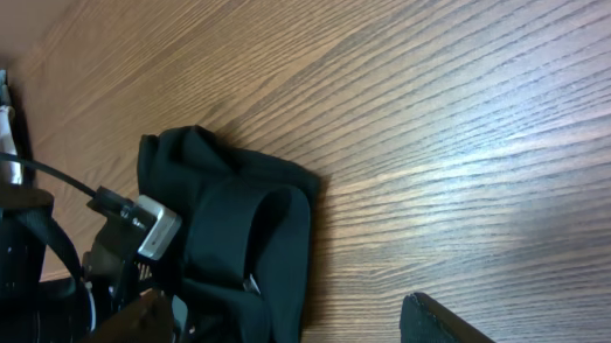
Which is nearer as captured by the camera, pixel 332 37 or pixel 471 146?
pixel 471 146

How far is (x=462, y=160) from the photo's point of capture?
10.98 inches

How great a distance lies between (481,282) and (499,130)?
4.24 inches

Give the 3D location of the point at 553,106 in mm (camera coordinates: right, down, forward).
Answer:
(159, -42, 251)

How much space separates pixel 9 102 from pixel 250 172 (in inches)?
22.16

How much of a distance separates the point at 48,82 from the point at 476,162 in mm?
629

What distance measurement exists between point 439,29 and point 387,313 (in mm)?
223

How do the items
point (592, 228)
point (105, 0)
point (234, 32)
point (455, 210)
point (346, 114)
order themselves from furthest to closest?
point (105, 0)
point (234, 32)
point (346, 114)
point (455, 210)
point (592, 228)

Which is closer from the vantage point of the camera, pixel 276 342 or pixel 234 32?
pixel 276 342

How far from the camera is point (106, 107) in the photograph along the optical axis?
50.0 cm

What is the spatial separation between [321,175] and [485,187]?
0.13m

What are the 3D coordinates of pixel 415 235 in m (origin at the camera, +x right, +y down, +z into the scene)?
(0.084, 0.049, 0.296)

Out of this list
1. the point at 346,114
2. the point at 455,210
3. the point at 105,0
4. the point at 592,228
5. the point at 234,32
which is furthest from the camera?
the point at 105,0

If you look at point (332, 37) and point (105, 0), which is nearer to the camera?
point (332, 37)

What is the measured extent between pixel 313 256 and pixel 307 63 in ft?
0.57

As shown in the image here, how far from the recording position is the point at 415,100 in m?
0.29

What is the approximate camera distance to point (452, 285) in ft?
0.93

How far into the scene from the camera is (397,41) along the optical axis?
0.30 meters

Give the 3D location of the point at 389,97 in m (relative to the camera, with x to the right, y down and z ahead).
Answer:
(0.066, -0.059, 0.304)

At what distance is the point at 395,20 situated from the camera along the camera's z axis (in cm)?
30.1

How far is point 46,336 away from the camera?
0.794 ft

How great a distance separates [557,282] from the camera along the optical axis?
0.25 meters

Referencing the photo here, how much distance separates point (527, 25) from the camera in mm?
257
